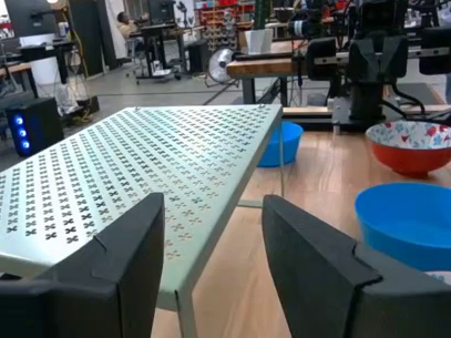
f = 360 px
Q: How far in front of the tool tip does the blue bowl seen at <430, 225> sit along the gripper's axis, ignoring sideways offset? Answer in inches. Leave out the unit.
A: 9.6
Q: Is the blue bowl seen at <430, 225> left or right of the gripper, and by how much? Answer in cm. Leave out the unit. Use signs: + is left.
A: -25.7
